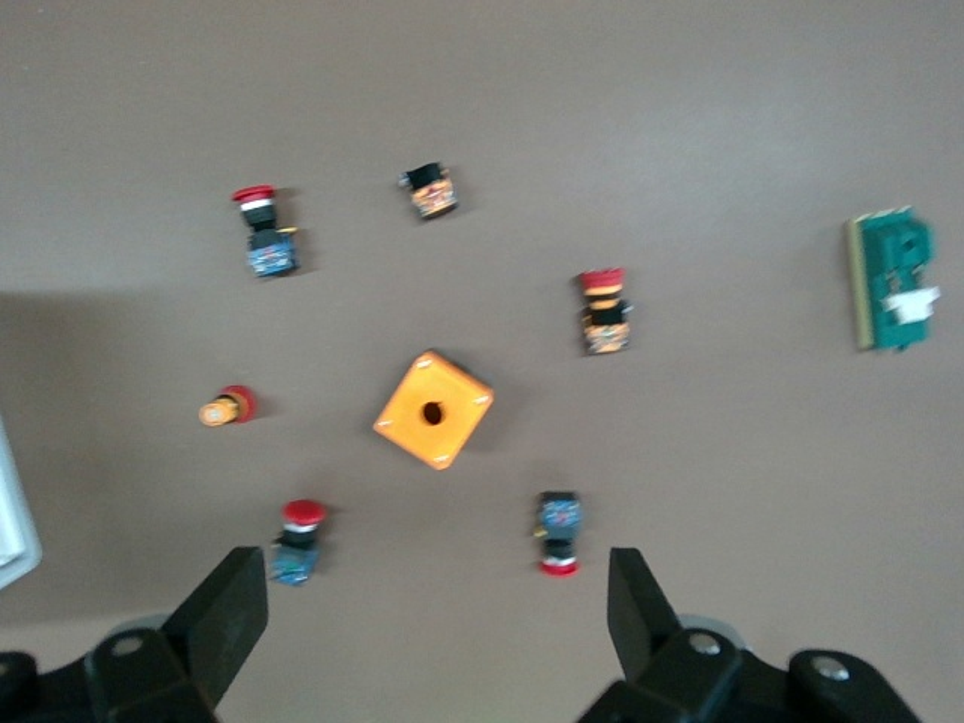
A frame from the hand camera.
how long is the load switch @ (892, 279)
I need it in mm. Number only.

123

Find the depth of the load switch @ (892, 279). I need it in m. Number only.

0.504

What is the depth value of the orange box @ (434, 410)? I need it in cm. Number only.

51.6

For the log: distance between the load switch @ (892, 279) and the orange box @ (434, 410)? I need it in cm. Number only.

41.6

